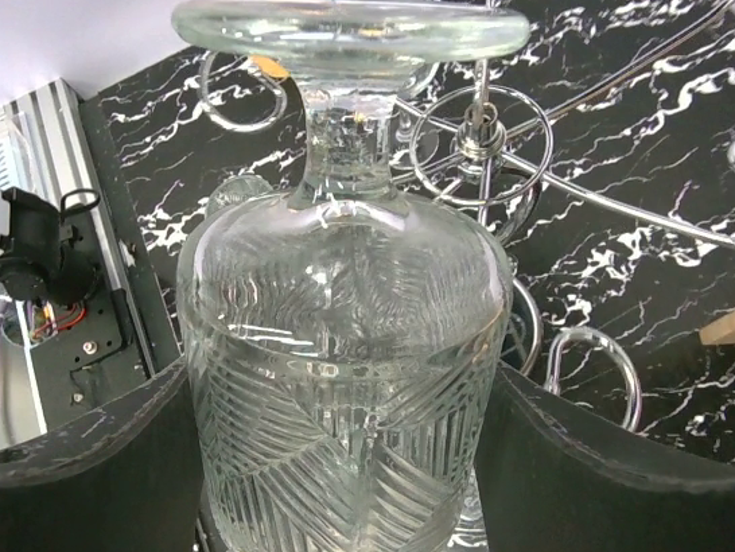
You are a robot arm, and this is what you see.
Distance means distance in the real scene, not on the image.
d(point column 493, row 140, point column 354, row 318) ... 14.8cm
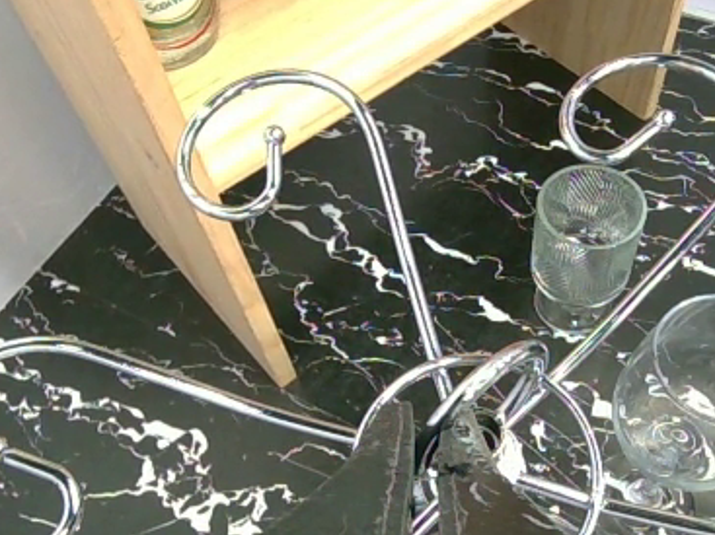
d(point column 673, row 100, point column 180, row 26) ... 45.0cm
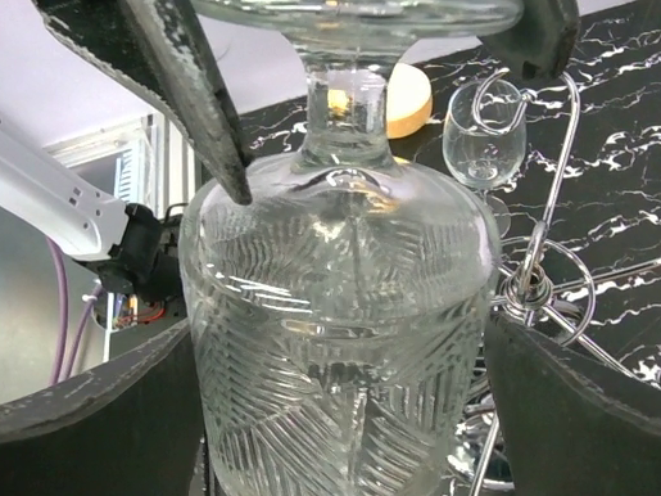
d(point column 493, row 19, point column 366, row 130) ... 2.8cm
